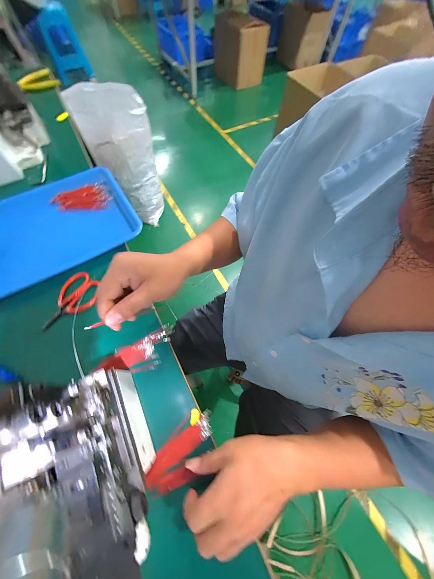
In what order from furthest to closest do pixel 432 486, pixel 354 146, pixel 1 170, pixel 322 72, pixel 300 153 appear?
pixel 322 72, pixel 1 170, pixel 432 486, pixel 300 153, pixel 354 146

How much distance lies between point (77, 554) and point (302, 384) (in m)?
0.30

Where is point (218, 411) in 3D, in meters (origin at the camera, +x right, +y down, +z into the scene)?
(0.005, 0.556, 0.908)

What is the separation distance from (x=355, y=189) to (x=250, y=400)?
637 millimetres

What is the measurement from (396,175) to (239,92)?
2.61 m

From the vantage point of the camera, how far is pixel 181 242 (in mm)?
1509

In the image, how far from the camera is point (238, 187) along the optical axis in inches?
65.06

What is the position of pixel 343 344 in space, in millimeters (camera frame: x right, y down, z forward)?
(131, 57, 206)

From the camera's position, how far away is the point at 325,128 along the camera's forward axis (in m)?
0.19

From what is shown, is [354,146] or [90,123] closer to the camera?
[354,146]

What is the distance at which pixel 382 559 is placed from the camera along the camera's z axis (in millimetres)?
771

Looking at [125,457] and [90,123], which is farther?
[90,123]

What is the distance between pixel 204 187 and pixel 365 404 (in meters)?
1.53

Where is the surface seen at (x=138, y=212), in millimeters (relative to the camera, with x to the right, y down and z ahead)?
(-517, -509, 1318)

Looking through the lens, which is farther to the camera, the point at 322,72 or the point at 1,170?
the point at 322,72

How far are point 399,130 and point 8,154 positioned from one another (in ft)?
2.46

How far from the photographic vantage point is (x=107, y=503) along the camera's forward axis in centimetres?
17.7

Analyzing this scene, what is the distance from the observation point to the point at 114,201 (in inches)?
18.48

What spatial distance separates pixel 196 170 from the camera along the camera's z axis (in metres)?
1.41

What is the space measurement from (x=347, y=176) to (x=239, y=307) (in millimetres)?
279

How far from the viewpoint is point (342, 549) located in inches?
30.80

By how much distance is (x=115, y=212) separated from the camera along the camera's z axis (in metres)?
0.47

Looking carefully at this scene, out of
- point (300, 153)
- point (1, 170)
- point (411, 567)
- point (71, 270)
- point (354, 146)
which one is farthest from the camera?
point (411, 567)
